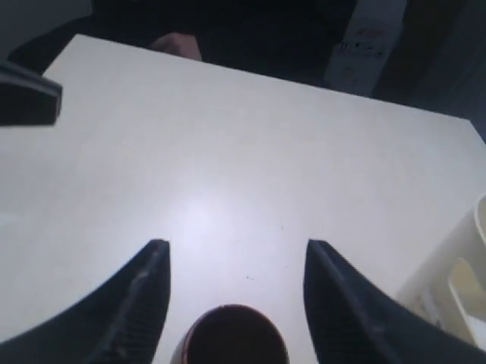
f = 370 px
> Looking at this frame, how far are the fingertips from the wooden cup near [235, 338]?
Approximately 175 mm
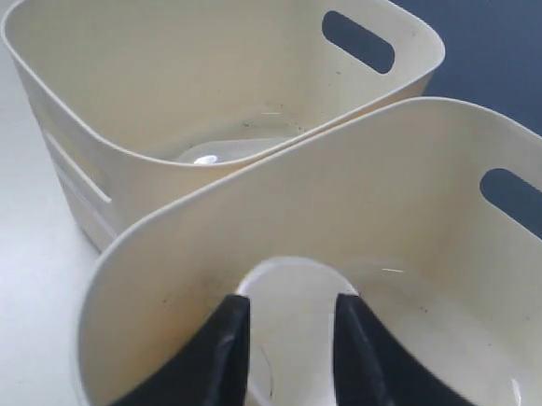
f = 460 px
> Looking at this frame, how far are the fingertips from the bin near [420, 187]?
Approximately 198 mm
